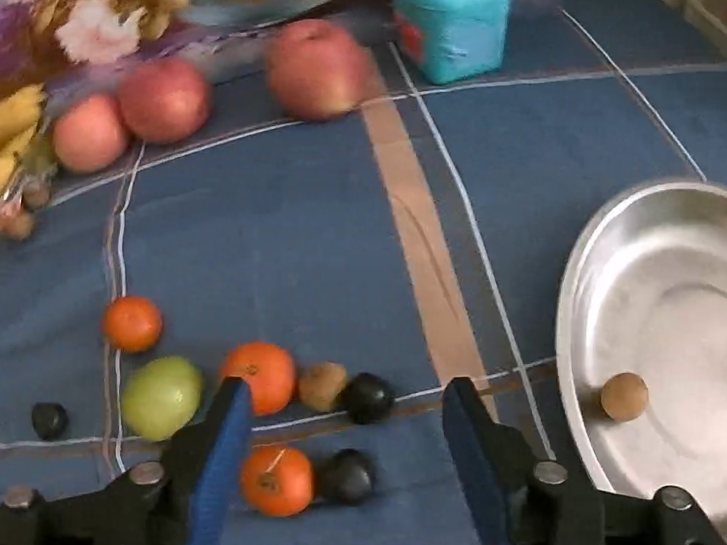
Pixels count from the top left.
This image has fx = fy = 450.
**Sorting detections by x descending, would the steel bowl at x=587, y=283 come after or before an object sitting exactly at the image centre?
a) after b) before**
b

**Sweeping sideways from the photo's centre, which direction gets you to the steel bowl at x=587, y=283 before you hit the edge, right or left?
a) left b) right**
b

